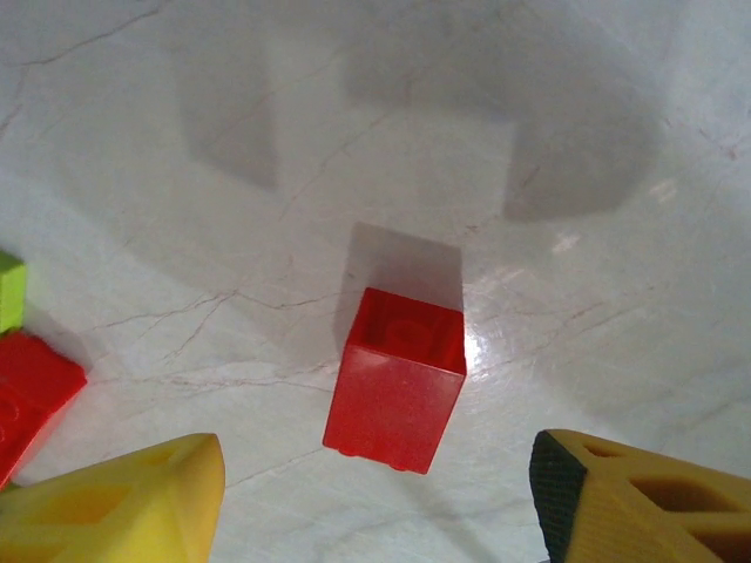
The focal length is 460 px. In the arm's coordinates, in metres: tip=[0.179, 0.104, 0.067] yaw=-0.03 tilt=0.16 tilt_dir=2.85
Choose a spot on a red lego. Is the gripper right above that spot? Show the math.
Red lego: at (403, 372)
Spot straight below the gripper: (393, 375)
Offset right in the picture ≈ 0.003 m
Offset up in the picture ≈ 0.001 m
Picture right, in the arm's axes = (cos(yaw), sin(yaw)) = (cos(-0.03), sin(-0.03)) = (1.000, -0.030)
Picture up, in the arm's axes = (-sin(yaw), cos(yaw)) = (0.030, 1.000)
Move = offset right · picture right + offset up · picture up = 0.003 · (1.000, -0.030) + 0.001 · (0.030, 1.000) = (0.003, 0.001) m
New position = tip + move = (0.179, 0.104) + (0.003, 0.001) = (0.182, 0.105) m
Distance to move = √(0.003² + 0.001²) = 0.003 m
Lined up (within 0.02 m)? 0.003 < 0.02, so yes
